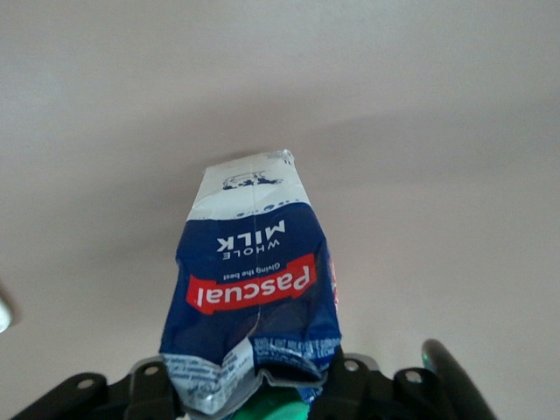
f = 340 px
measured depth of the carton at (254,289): 5.4 inches
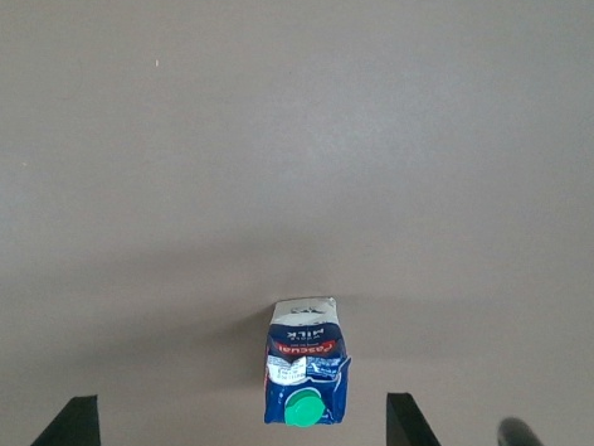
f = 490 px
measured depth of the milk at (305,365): 16.2 inches
